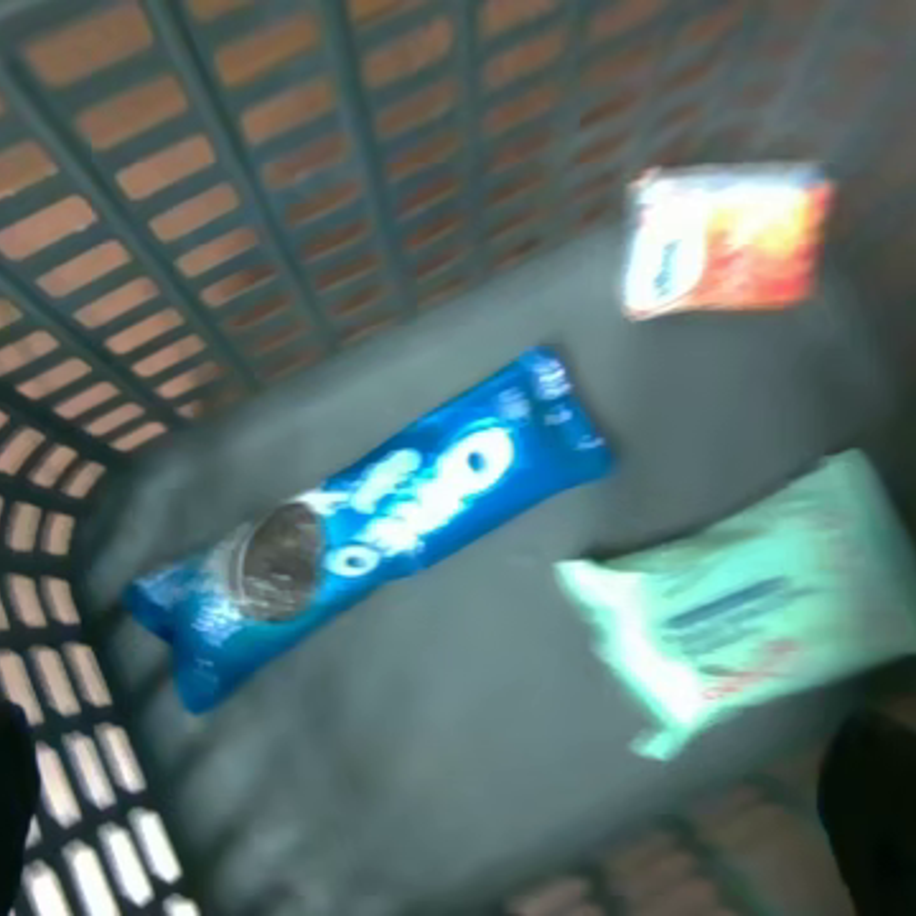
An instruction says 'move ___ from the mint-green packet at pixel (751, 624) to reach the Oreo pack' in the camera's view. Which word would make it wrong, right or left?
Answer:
right
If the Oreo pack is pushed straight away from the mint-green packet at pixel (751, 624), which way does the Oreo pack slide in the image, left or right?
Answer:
left
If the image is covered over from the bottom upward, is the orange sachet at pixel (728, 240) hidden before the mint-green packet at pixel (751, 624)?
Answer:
no
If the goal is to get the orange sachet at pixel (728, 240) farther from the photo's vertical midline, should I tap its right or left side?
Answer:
left
